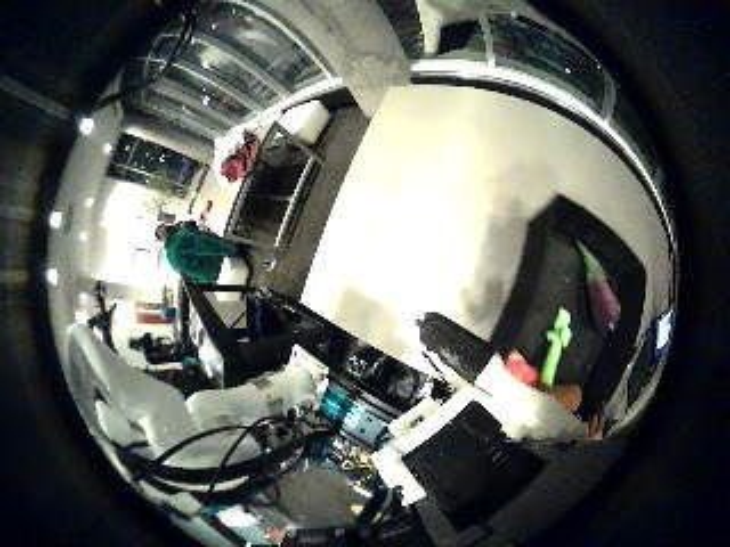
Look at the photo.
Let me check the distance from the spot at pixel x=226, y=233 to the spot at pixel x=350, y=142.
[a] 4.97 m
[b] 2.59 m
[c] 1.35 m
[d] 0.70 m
c
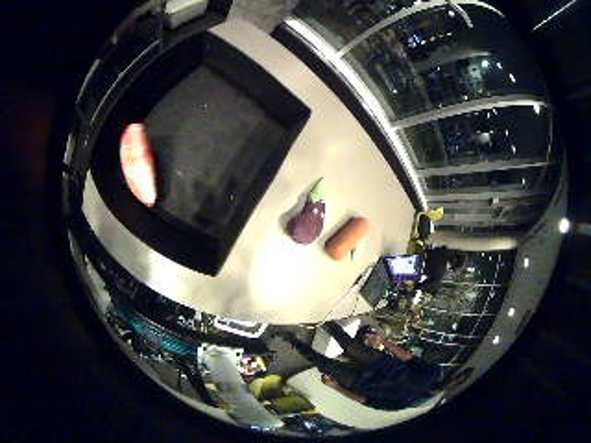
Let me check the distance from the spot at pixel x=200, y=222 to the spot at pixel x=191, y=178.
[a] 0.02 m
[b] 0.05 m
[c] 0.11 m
c
